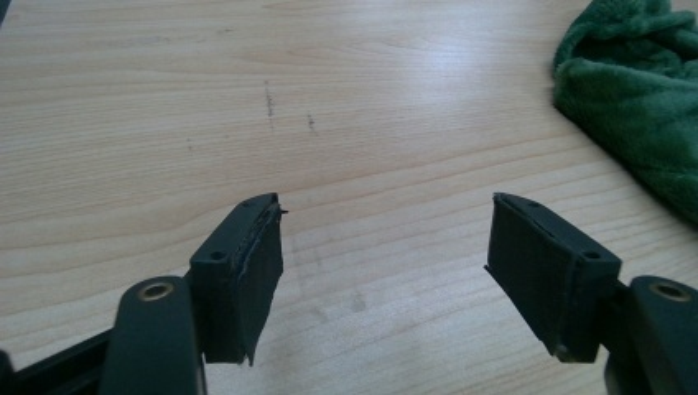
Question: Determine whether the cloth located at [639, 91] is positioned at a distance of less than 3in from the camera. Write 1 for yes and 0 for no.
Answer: 0

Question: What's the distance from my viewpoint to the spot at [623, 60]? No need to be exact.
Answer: Maybe 24cm.

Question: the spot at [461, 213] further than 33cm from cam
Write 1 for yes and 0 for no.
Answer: 0

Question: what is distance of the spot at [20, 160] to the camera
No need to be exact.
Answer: Roughly 17cm from the viewpoint.

